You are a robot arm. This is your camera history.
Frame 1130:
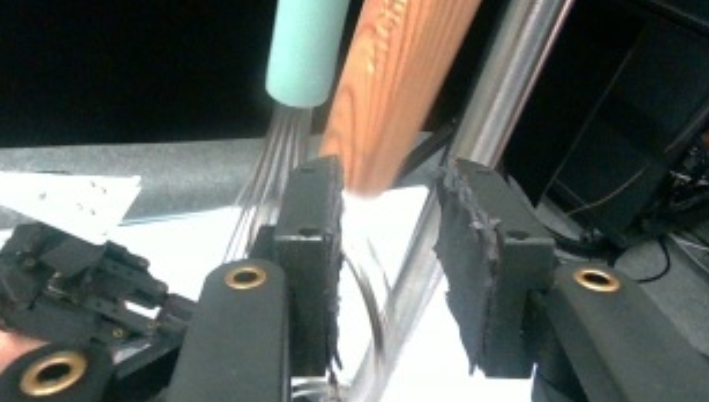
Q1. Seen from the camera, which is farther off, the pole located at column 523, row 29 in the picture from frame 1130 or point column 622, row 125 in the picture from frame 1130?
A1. point column 622, row 125 in the picture from frame 1130

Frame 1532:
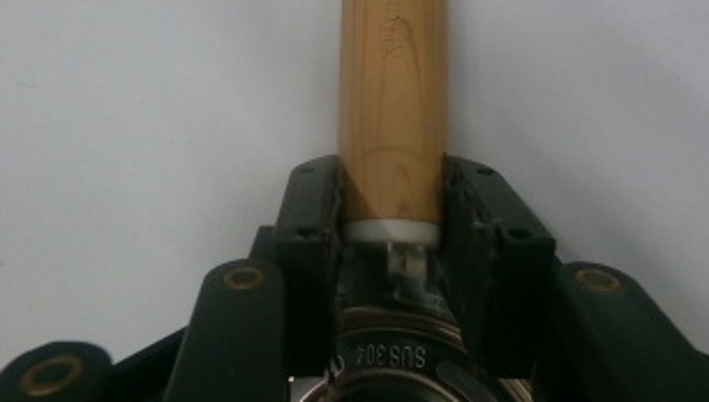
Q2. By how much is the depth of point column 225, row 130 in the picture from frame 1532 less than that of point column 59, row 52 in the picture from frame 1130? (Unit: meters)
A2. 0.92 metres

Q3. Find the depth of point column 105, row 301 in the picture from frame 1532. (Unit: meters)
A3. 0.11 metres

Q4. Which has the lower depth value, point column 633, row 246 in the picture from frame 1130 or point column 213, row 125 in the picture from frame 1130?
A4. point column 213, row 125 in the picture from frame 1130

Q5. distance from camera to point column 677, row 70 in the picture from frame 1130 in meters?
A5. 1.27 metres

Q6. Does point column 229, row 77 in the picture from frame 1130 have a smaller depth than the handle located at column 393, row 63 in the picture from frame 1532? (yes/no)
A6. no

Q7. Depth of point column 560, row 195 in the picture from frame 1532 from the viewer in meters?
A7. 0.12 metres

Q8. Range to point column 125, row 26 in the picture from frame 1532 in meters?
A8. 0.12 metres

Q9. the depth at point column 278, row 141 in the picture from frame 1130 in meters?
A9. 0.18 metres

